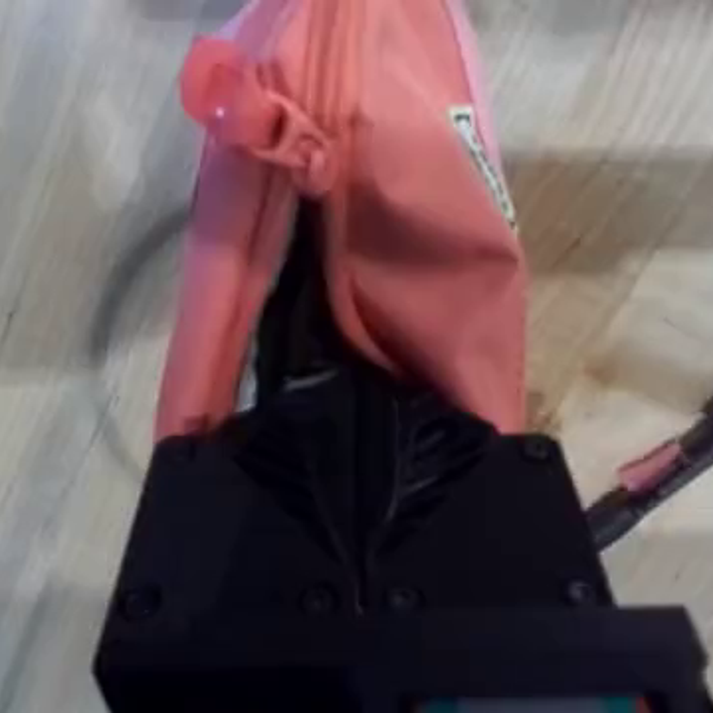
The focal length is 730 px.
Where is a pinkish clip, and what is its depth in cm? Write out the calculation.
Pixel: (224, 92)
Endpoints: (203, 122), (255, 70)
Apparent span = √((255 - 203)² + (122 - 70)²) = 74 px
Actual span ≈ 1.7 cm
Distance = focal length × actual span / apparent span = 730 × 1.7 / 74 = 16.8 cm
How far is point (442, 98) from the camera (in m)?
0.190
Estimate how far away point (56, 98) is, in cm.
23.4
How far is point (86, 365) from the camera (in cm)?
25.9
